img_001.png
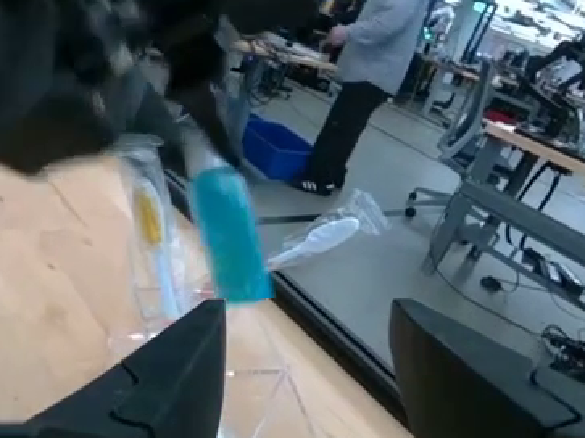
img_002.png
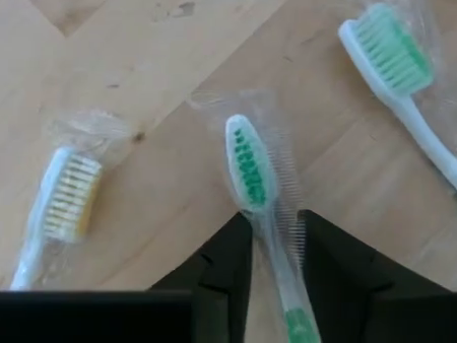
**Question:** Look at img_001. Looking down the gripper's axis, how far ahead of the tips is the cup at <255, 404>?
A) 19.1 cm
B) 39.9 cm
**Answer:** A

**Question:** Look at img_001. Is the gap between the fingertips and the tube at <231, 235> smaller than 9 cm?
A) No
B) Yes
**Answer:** A

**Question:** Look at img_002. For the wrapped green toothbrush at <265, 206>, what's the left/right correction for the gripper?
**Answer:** left by 0.3 cm

